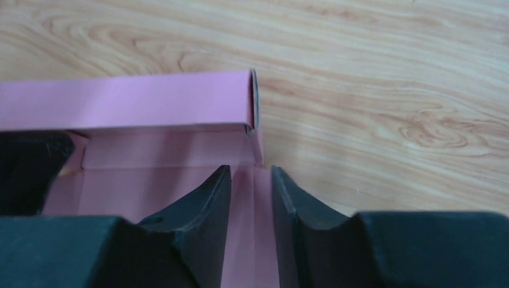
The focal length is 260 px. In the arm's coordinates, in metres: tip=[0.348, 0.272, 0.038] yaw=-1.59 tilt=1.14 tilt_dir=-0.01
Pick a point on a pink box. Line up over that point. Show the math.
Pink box: pixel (159, 127)
Where the gripper would land: (243, 177)
Error right in the image ≈ -0.026 m
Error up in the image ≈ 0.007 m
Image right, in the arm's axes = (cos(yaw), sin(yaw)) = (cos(-1.59), sin(-1.59)) = (-0.019, -1.000)
Image up, in the arm's axes = (-sin(yaw), cos(yaw)) = (1.000, -0.019)
Move = error right · image right + error up · image up = -0.026 · (-0.019, -1.000) + 0.007 · (1.000, -0.019) = (0.007, 0.026) m
Target = tip + move = (0.348, 0.272) + (0.007, 0.026) = (0.355, 0.298) m
Distance to move = √(0.007² + 0.026²) = 0.027 m
Lined up before moving (within 0.02 m)? 0.027 ≥ 0.02, so no
